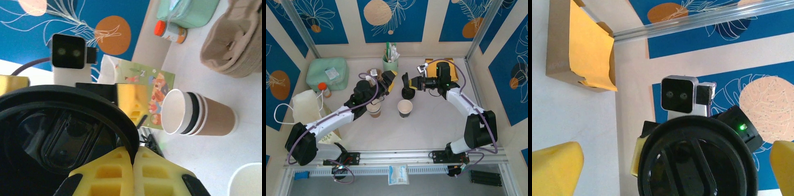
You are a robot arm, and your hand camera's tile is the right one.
**To line the tool tip up with the black lid at 696,159, do you move up or down in the image?
1) down 2) up**
1)

**I need the approach-axis distance from the fingertips to the black lid at 696,159.**
2.0 cm

**How far do the fingertips need to slide left or right to match up with the black lid at 696,159?**
1.4 cm right

